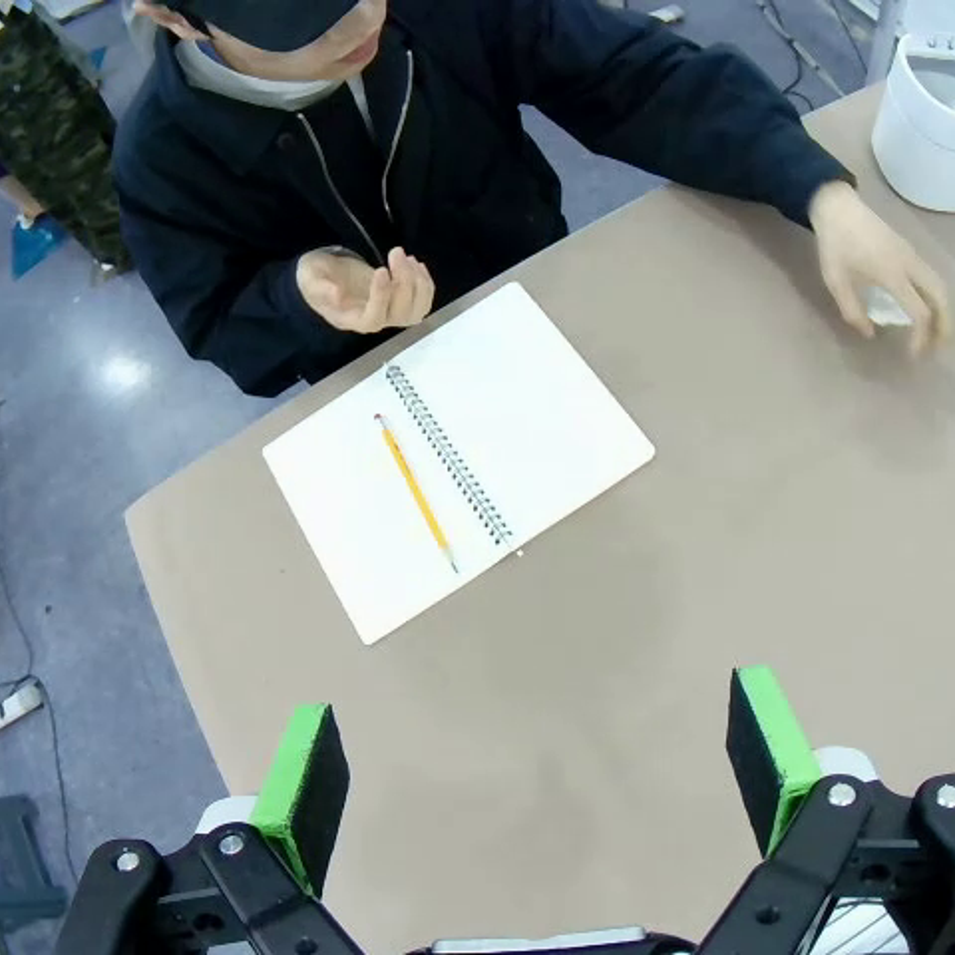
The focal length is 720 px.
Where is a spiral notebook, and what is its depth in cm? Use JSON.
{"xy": [512, 432], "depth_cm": 59.8}
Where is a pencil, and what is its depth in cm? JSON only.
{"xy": [432, 522], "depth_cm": 58.7}
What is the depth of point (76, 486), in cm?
174.0
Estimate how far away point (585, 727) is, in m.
0.52
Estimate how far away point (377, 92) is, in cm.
57.4
